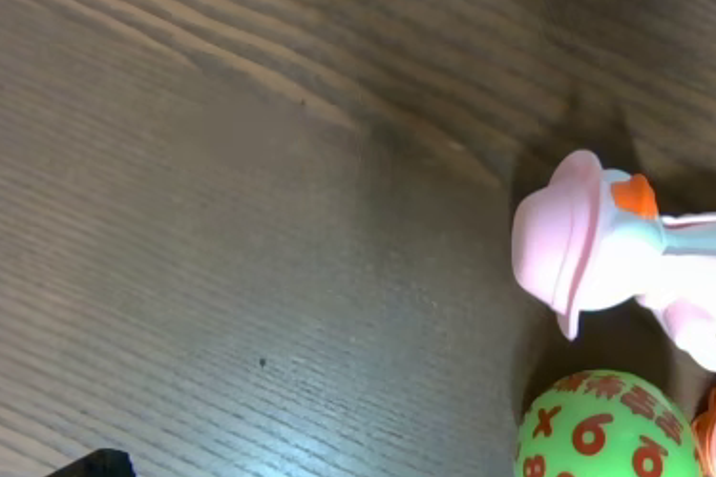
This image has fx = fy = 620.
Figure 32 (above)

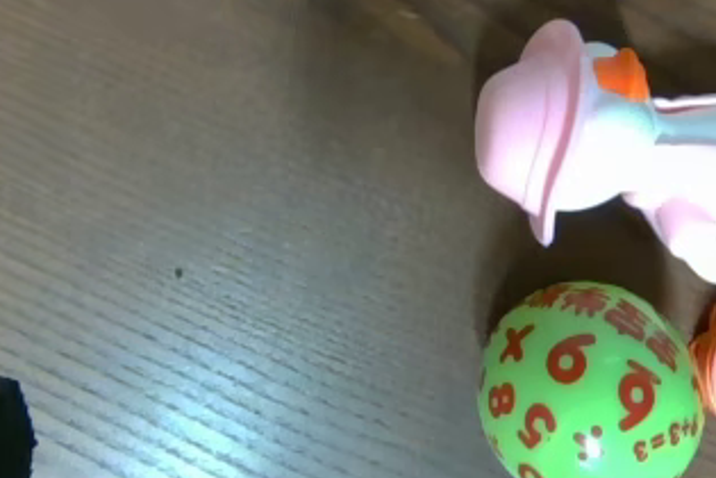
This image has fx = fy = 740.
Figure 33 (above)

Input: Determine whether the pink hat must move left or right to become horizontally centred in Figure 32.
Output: left
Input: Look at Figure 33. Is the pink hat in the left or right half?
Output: right
